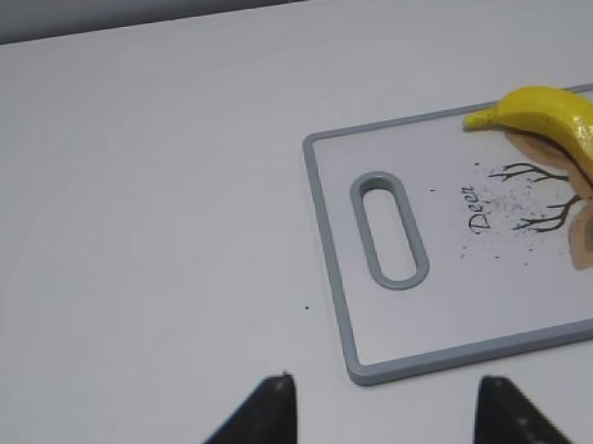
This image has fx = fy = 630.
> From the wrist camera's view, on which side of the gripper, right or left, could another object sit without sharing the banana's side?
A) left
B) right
A
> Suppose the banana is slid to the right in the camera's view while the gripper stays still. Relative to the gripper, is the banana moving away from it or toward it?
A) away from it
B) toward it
A
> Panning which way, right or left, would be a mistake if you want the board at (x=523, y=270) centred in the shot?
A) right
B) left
B
